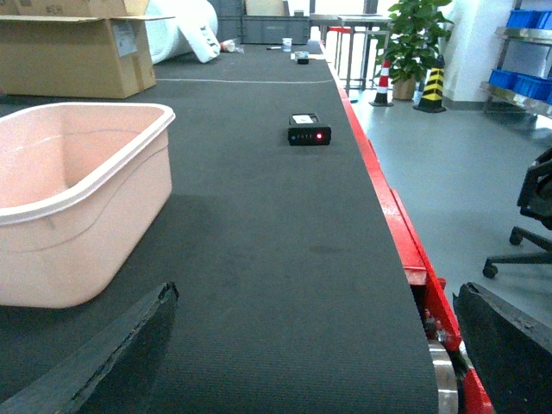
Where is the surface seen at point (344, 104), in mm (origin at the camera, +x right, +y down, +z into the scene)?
(209, -366, 1153)

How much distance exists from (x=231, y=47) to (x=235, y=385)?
248.6 cm

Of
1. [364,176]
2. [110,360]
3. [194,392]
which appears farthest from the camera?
[364,176]

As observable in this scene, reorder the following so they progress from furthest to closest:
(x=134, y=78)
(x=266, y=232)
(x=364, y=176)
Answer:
(x=134, y=78), (x=364, y=176), (x=266, y=232)

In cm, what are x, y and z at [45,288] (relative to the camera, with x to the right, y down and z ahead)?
(-23.1, 7.3, 33.4)

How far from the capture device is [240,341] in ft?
1.135

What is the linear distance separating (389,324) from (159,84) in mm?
1393

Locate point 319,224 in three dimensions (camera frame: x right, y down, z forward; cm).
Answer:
(5.6, 1.6, 52.2)

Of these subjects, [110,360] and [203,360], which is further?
[203,360]

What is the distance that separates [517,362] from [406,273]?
376 mm

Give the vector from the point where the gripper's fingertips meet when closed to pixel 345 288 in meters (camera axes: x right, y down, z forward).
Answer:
(0.065, 0.065, 0.305)

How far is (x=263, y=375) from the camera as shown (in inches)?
12.62

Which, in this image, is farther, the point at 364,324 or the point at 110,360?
the point at 364,324

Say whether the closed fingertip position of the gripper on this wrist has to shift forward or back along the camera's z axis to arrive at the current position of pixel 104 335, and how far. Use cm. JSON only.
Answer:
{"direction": "back", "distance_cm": 2.3}

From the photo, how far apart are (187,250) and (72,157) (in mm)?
278

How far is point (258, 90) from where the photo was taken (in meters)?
1.338

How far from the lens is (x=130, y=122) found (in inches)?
21.32

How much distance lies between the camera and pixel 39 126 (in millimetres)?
520

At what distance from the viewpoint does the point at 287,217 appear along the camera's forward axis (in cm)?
54.0

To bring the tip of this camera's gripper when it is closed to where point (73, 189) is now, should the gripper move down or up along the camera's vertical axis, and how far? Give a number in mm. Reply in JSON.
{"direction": "up", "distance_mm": 44}

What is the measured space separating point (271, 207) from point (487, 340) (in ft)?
1.603

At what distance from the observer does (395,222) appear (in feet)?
1.764

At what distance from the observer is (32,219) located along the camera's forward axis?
270mm

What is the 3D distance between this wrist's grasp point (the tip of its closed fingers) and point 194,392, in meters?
0.268

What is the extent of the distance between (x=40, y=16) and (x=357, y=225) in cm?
119.7

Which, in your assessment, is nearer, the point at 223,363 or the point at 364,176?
the point at 223,363

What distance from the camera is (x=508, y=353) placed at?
0.078 meters
